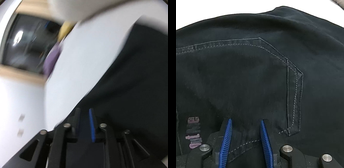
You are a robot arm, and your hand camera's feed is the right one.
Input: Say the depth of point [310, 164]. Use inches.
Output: That's 2.7 in.
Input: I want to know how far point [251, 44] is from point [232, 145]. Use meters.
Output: 0.124 m
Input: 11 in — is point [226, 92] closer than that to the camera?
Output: Yes.
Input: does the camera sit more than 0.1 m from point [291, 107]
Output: Yes.
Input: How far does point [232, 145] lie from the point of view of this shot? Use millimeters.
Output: The camera is 112 mm from point [232, 145].
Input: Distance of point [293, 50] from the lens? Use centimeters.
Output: About 19.4 cm from the camera.
